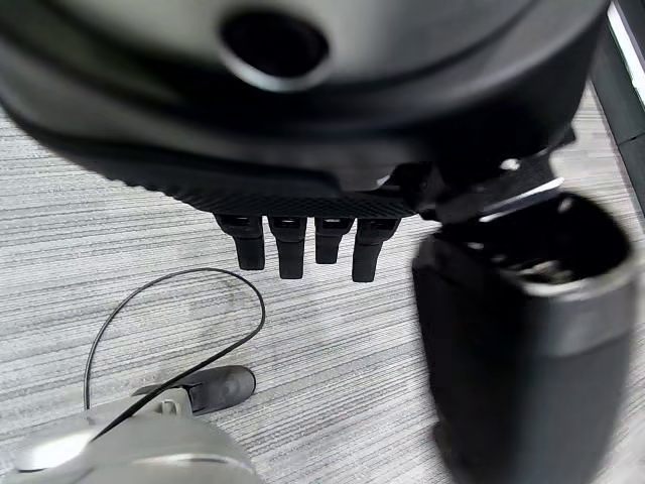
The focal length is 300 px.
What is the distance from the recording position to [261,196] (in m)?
0.081

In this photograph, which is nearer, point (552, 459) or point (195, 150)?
point (195, 150)

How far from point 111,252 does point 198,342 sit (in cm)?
21.8

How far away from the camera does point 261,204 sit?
0.089 m

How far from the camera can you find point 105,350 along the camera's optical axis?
0.513m

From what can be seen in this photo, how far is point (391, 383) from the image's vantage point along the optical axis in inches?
25.81

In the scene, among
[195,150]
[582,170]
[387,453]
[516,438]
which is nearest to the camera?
[195,150]

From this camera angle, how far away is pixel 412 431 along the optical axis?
0.658 metres

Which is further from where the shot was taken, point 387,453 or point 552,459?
point 387,453

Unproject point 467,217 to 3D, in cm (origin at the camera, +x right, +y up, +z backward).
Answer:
(3.1, 0.9, -7.2)

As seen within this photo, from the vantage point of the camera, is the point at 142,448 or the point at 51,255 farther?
the point at 51,255

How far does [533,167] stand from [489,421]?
7.6cm

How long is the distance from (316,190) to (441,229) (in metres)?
0.045

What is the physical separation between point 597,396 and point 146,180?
128mm

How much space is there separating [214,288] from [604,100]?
1.449 meters

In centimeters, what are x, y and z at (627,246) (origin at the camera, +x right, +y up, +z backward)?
(7.2, 0.2, -7.5)

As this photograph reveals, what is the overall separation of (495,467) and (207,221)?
58.7 centimetres

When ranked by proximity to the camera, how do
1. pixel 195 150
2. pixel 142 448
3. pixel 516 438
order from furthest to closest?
pixel 142 448 > pixel 516 438 > pixel 195 150

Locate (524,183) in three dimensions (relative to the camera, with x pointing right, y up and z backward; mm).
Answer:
(39, 15, -63)

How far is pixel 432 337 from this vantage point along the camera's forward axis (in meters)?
0.104

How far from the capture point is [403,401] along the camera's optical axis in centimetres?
66.0

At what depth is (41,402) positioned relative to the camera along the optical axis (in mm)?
475

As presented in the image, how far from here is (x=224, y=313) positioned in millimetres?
565
